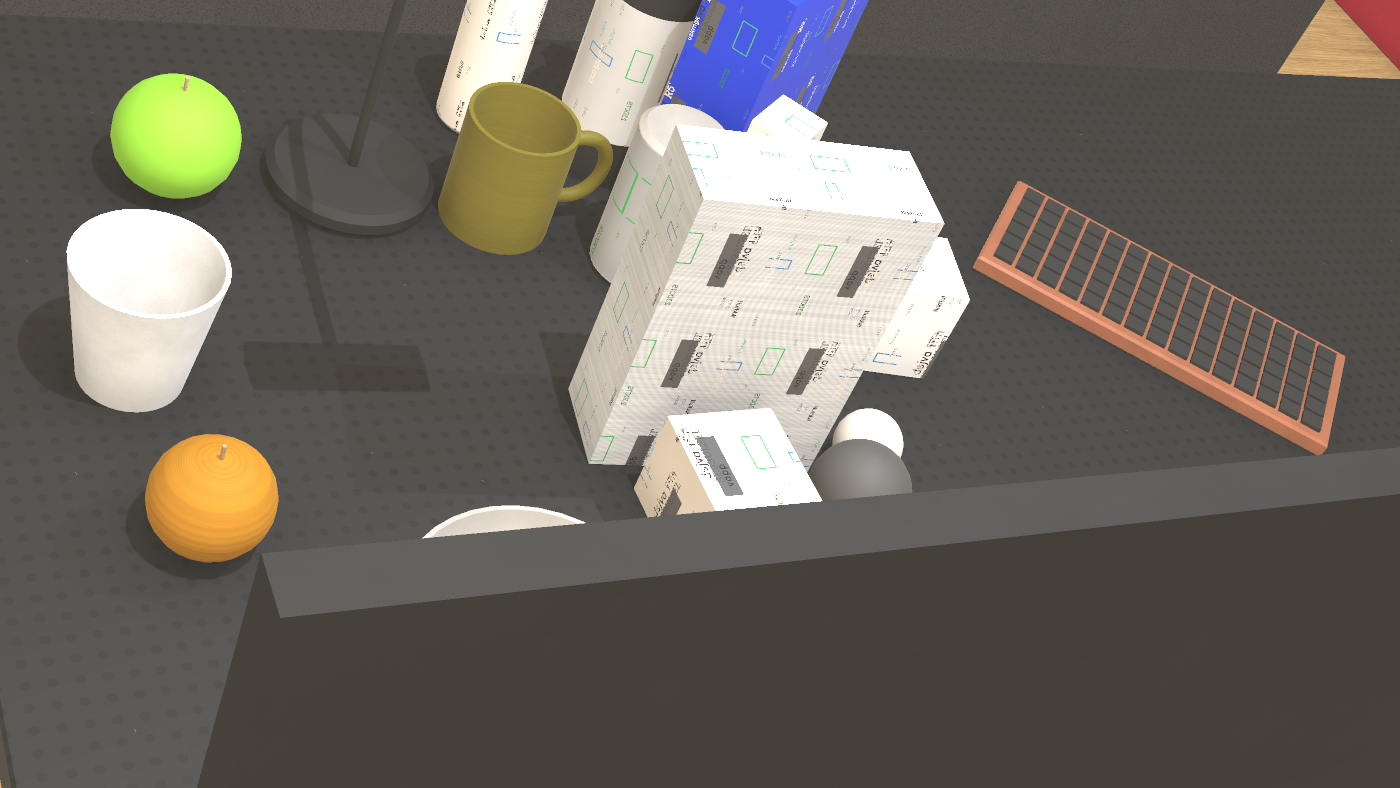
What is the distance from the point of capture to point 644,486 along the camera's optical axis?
3.767ft

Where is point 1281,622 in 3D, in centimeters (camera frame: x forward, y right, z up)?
(68.5, 21.3, -8.4)

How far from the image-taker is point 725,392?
1.144m

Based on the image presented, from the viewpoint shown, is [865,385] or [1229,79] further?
[1229,79]

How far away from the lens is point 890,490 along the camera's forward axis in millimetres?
1149

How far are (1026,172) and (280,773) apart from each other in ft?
3.871

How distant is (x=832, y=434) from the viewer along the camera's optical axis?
4.133 ft

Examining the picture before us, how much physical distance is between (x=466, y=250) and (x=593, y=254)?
0.089 metres

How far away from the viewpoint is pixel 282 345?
3.763 ft

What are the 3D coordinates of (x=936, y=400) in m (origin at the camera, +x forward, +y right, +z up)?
(1.323, 0.167, -0.005)

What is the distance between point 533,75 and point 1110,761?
33.87 inches

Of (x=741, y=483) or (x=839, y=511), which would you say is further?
(x=741, y=483)

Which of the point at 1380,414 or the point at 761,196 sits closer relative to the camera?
the point at 761,196

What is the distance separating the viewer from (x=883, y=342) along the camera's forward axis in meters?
1.300

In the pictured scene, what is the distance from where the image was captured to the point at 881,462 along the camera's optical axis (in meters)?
1.153

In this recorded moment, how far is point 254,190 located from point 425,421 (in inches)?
8.65

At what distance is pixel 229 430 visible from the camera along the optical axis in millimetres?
1085
